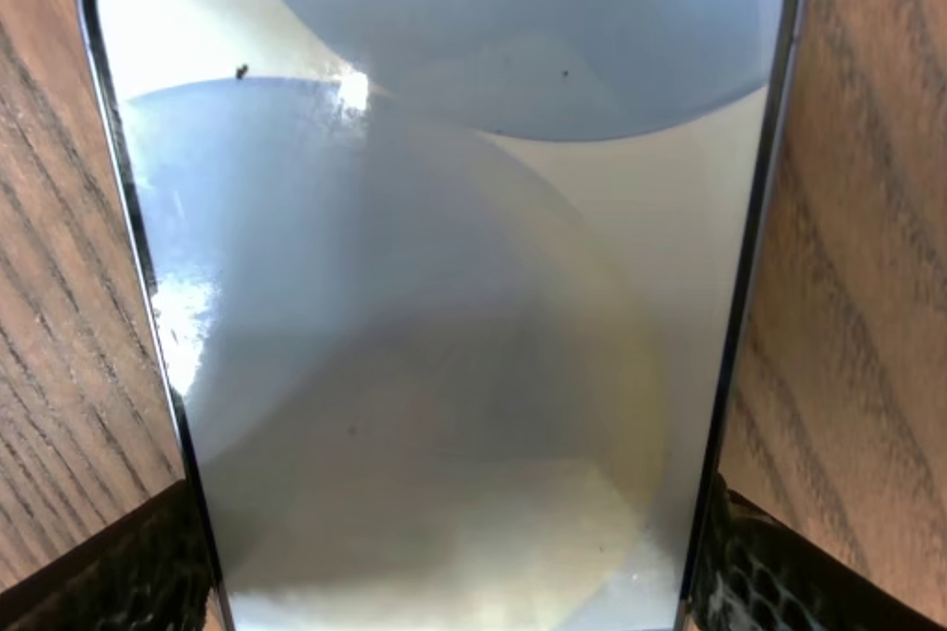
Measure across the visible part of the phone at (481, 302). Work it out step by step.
Real size ~ 6.9 cm
Edge pixels: (151, 302), (741, 302)
Apparent size = 741 - 151 = 590 px
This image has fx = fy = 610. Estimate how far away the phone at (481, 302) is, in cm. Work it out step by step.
Depth = focal length * real size / apparent size = 610 * 6.9 / 590 = 7.1 cm
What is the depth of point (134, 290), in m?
0.082
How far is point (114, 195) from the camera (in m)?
0.078
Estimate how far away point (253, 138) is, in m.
0.063
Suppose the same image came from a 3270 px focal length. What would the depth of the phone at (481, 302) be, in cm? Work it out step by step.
Depth = focal length * real size / apparent size = 3270 * 6.9 / 590 = 38.2 cm
